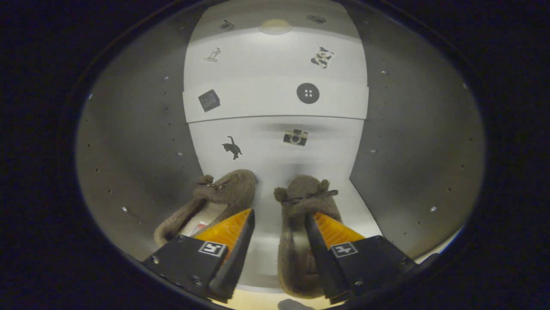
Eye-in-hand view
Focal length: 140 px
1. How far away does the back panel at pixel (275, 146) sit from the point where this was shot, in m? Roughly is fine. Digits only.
0.26
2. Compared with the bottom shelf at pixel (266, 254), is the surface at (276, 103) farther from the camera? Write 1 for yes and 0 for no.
1
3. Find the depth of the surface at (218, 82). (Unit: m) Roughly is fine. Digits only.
0.19
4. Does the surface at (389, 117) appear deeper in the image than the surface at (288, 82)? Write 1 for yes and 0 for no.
0
